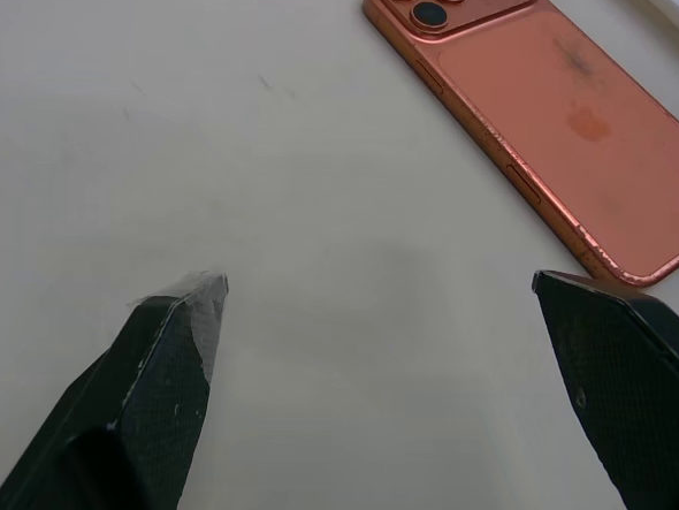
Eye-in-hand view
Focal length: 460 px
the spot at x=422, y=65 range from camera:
15.9 cm.
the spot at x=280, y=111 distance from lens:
15.5 cm.
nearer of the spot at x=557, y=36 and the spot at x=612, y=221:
The spot at x=612, y=221.
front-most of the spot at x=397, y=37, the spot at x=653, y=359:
The spot at x=653, y=359.
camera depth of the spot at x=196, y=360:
8.0 cm.
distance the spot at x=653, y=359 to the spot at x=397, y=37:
13.9 cm.
